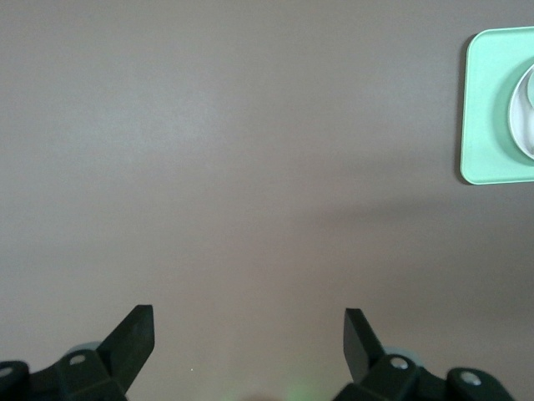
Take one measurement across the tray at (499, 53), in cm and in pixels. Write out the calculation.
Physical size ≈ 26.8 cm
Edge pixels: (497, 29), (497, 183)
Apparent size = 183 − 29 = 154 px
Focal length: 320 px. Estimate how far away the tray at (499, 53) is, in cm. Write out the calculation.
Depth = focal length × physical size / apparent size = 320 × 26.8 / 154 = 55.7 cm
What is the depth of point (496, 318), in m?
0.658
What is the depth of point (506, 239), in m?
0.627
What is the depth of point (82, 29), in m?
0.556
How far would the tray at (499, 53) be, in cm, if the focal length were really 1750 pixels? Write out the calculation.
Depth = focal length × physical size / apparent size = 1750 × 26.8 / 154 = 304.5 cm
